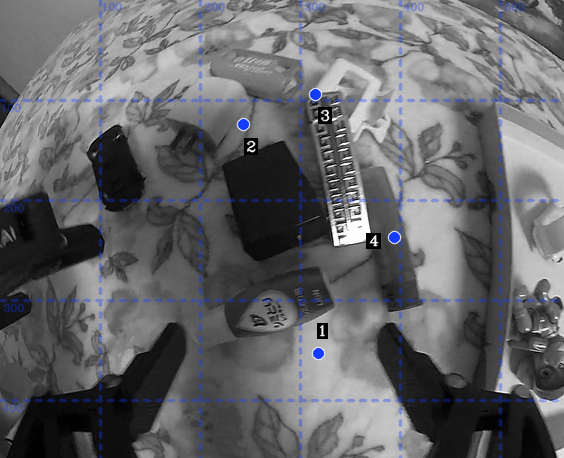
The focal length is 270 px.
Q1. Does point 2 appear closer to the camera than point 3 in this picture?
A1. No.

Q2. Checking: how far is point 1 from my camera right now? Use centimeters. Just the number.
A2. 12.9

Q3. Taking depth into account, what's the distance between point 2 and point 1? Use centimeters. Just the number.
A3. 15.2

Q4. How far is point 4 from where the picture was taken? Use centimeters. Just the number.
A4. 13.3

